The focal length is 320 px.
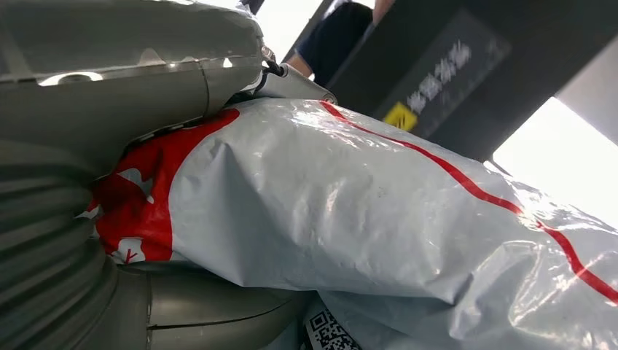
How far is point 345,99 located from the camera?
26.9cm

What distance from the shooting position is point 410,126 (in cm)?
25.5

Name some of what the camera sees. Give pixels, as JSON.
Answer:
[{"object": "package", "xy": [350, 211]}]

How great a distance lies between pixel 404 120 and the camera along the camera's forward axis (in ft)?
0.840
